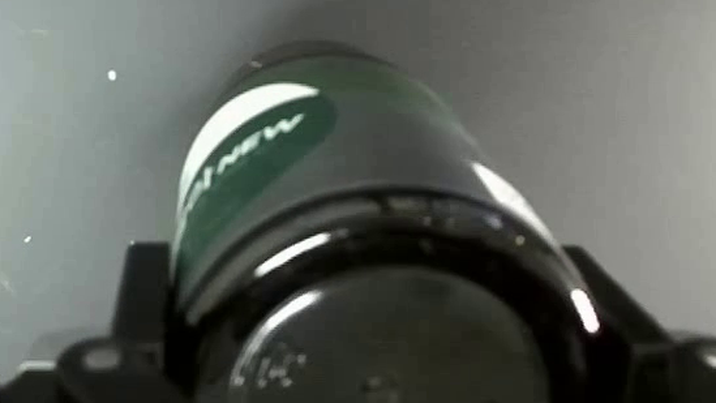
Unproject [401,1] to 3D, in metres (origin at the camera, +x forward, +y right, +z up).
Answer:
(0.308, 0.013, 0.063)

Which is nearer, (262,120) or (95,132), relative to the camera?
(262,120)

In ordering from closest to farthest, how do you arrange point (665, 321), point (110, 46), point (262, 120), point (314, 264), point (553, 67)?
point (314, 264) → point (262, 120) → point (110, 46) → point (553, 67) → point (665, 321)

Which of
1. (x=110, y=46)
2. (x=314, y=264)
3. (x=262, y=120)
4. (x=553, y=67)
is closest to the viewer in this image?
(x=314, y=264)

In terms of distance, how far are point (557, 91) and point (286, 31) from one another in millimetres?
92

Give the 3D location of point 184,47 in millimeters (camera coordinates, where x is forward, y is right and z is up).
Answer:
(295, -54, 48)

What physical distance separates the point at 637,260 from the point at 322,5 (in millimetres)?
142

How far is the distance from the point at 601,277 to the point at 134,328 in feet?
0.243

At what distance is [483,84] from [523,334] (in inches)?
7.45

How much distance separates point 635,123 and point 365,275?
0.224m

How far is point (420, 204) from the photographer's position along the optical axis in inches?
5.40

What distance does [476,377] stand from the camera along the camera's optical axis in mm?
143

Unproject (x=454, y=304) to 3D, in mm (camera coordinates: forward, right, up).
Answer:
(138, 13, -14)

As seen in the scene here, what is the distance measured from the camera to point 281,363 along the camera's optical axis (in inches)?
5.39

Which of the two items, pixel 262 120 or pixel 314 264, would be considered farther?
pixel 262 120

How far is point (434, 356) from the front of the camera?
5.54 inches

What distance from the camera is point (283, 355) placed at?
0.448 ft

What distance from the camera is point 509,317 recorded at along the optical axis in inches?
5.55

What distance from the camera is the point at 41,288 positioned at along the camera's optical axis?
30.3 centimetres

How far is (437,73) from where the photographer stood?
317 mm

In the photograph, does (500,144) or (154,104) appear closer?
(154,104)

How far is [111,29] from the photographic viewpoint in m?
0.288
